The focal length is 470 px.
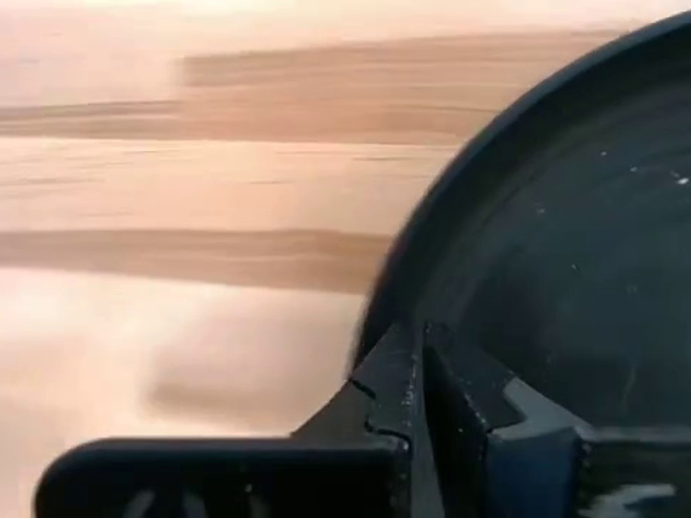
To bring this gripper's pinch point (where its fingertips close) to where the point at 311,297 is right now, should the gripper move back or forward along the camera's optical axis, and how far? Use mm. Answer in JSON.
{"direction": "forward", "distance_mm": 33}

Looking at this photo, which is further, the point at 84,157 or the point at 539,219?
the point at 84,157

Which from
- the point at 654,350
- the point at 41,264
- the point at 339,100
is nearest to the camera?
the point at 654,350

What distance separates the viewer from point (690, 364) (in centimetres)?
11.3

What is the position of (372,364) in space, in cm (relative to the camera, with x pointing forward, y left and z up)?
(7.9, -0.5, -1.8)

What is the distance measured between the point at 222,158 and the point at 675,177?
0.13m

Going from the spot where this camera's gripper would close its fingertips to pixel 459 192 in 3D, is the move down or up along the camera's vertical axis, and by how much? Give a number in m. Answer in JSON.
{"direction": "up", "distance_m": 0.037}

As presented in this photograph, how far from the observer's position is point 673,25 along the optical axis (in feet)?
0.35

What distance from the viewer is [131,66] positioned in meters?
0.16

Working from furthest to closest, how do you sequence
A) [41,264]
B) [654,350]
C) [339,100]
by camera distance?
[41,264] → [339,100] → [654,350]

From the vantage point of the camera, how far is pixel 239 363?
0.481 feet

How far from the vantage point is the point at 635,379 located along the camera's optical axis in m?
0.12

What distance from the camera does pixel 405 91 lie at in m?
0.14

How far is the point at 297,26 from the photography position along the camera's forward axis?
0.14 metres

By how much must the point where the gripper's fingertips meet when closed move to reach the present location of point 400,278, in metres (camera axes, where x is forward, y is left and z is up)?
(0.020, 0.001, 0.013)

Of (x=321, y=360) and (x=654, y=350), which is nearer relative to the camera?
(x=654, y=350)

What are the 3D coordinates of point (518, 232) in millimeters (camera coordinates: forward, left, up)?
(122, -46, 7)

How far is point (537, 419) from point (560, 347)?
67 millimetres

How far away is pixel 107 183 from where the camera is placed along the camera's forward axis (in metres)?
0.16

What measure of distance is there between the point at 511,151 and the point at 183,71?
105mm

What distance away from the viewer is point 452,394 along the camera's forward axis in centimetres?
7.4

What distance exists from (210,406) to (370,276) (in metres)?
0.07

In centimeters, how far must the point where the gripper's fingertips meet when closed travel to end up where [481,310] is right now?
2.6

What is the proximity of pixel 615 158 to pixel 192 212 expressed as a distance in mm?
123

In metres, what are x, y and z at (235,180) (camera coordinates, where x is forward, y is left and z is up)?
(0.147, 0.034, 0.024)

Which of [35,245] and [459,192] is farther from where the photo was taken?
[35,245]

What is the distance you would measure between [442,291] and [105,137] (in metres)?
0.12
